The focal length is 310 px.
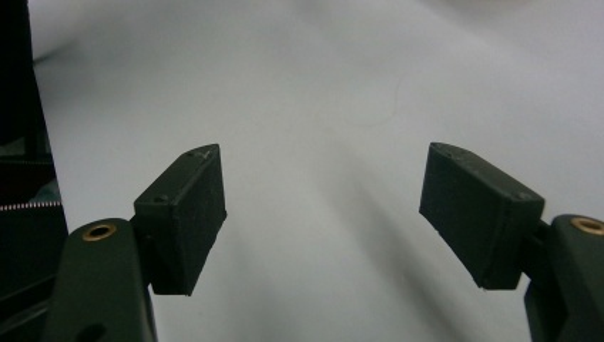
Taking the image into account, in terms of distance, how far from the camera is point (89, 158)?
8.71 inches

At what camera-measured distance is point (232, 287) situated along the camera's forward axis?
14.9 cm

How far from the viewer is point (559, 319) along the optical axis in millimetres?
61

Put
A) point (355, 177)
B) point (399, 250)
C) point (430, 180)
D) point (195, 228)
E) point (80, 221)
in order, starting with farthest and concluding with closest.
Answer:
point (80, 221)
point (355, 177)
point (399, 250)
point (430, 180)
point (195, 228)

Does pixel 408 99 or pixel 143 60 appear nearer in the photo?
pixel 408 99

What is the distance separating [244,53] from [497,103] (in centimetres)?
16.6

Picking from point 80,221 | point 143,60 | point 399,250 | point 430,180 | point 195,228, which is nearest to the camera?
point 195,228

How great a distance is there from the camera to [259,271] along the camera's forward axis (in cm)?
14.9

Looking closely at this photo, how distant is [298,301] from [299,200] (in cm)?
4.9

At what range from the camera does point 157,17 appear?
0.281 m

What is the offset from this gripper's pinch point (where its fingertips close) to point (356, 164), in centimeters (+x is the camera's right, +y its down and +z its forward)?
(2.0, -1.2, 4.9)

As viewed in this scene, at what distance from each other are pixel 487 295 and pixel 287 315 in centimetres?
8.2

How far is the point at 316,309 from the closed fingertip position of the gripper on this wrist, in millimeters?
56

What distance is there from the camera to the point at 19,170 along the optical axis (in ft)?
1.055

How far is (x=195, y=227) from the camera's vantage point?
0.081 metres

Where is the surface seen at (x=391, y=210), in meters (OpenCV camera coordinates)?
(0.042, 0.018, 0.145)

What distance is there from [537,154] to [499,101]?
0.107 feet

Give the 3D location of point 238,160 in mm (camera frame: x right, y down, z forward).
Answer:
(-37, -7, 183)

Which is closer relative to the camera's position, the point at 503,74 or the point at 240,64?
the point at 503,74

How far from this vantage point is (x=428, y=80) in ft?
0.566

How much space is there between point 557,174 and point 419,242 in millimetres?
67

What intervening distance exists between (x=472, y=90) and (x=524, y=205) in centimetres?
11.3

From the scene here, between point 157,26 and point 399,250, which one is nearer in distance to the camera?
point 399,250

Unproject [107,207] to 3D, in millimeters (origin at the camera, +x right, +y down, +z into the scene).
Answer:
(-123, 23, 196)

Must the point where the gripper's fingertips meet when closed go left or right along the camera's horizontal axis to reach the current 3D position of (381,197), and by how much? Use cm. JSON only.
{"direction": "right", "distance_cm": 3.0}

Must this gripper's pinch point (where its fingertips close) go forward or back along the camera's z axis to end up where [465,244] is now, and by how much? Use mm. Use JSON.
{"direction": "back", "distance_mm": 28}

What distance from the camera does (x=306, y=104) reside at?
188mm
